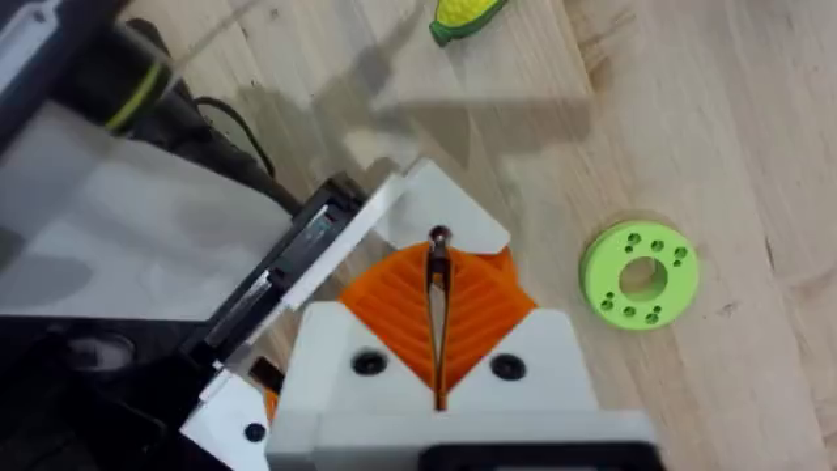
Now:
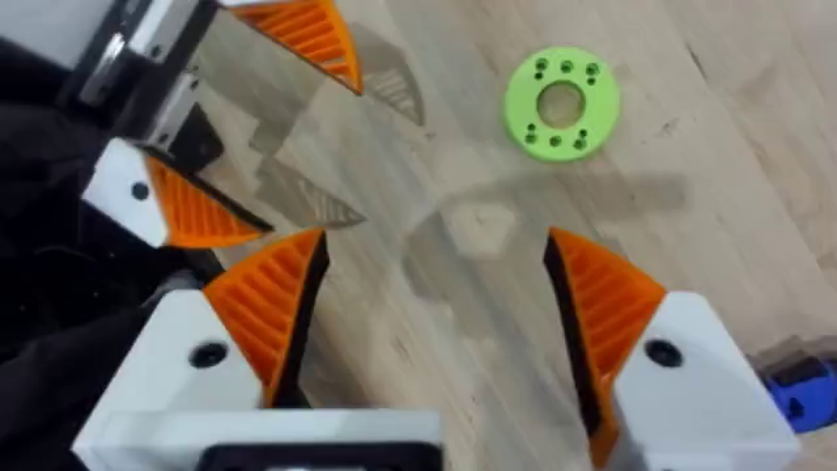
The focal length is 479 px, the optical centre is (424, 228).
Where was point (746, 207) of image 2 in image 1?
[776, 386]
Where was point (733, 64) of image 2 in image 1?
[800, 263]
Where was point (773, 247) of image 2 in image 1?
[789, 422]
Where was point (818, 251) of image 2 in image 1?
[824, 429]
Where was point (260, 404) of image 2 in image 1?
on the gripper
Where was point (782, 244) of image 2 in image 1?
[797, 419]
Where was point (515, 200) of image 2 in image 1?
hidden
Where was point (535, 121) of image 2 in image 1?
[615, 289]
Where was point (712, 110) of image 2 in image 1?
[771, 300]
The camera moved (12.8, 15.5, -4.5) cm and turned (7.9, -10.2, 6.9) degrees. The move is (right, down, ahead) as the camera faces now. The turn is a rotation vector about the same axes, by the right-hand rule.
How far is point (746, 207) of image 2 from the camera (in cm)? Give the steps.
In image 1: (776, 386)
Lens distortion: small
With the camera's turn undone = (776, 386) rotated by (-7.9, 10.2, -6.9) degrees = (983, 439)
Shift in x = 983 - 746 = 237 px
Pixels from centre = 983 - 424 = 559 px
Depth = (focal length * move right - pixels from centre * move ahead) / shift = (479 * 12.8 - 559 * (-4.5)) / 237 = (6131.2 - (-2515.5)) / 237 = 8646.7 / 237 = 36.5 cm
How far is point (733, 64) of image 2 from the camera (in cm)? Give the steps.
In image 1: (800, 263)
Lens distortion: small
With the camera's turn undone = (800, 263) rotated by (-7.9, 10.2, -6.9) degrees = (976, 282)
Shift in x = 976 - 733 = 243 px
Pixels from centre = 976 - 424 = 552 px
Depth = (focal length * move right - pixels from centre * move ahead) / shift = (479 * 12.8 - 552 * (-4.5)) / 243 = (6131.2 - (-2484)) / 243 = 8615.2 / 243 = 35.5 cm
